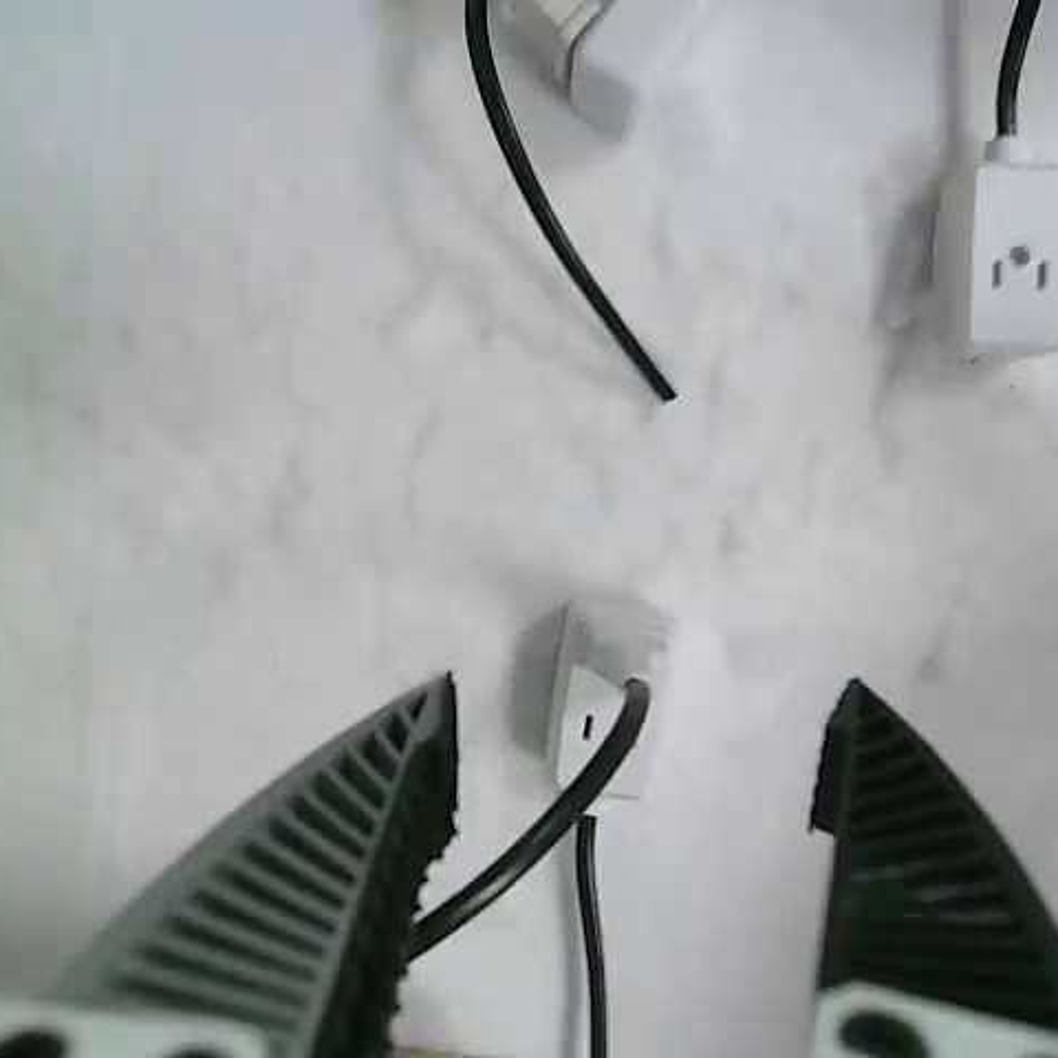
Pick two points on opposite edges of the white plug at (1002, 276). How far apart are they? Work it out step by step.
Real size ≈ 5.1 cm
Edges: (1002, 137), (1002, 358)
Apparent size = 358 − 137 = 221 px
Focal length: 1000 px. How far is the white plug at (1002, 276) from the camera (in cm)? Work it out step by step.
Depth = focal length × real size ÷ apparent size = 1000 × 5.1 ÷ 221 = 23.1 cm
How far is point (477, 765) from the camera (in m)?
0.266
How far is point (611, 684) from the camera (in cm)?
26.2
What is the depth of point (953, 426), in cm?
25.9
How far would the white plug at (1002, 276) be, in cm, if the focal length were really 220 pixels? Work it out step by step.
Depth = focal length × real size ÷ apparent size = 220 × 5.1 ÷ 221 = 5.1 cm
